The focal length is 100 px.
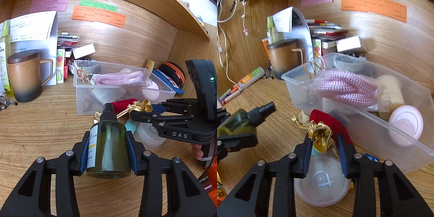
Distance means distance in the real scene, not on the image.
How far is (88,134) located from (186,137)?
11.5cm

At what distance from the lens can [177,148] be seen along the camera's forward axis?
188mm

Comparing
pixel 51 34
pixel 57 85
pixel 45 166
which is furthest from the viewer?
pixel 57 85

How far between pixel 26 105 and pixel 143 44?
0.507 m

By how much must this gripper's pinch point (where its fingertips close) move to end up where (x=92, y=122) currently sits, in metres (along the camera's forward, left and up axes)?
(0.075, 0.033, 0.006)

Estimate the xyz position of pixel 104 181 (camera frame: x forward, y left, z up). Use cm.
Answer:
(12.1, 0.6, -10.5)

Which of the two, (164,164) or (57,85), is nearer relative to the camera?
(164,164)

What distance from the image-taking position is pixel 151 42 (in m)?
0.394

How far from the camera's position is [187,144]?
0.201 m

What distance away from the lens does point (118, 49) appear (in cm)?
38.5

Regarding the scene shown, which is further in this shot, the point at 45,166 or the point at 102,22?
the point at 102,22

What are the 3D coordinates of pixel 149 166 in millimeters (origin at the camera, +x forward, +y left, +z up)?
(60, -29, -41)

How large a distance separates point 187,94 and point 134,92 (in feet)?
1.285

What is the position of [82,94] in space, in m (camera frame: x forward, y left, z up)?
(0.176, 0.046, 0.024)

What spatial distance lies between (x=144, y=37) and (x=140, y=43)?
0.040m

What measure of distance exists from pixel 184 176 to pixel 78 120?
0.634ft

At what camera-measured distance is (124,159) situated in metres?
0.078

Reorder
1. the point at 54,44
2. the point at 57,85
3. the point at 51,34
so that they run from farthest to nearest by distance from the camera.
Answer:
the point at 57,85 > the point at 54,44 > the point at 51,34

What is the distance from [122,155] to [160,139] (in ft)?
0.391

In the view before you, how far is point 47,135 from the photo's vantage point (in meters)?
0.155

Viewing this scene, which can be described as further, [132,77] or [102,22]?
[102,22]

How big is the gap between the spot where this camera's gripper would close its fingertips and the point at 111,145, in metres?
0.047

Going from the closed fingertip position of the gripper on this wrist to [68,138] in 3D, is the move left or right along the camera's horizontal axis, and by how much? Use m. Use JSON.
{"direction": "left", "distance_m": 0.070}

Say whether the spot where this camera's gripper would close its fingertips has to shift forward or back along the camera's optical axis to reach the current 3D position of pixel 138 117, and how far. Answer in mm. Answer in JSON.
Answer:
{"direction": "forward", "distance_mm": 42}

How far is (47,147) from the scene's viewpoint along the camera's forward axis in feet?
0.457

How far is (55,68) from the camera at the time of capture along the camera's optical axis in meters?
0.249

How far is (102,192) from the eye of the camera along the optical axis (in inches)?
4.16
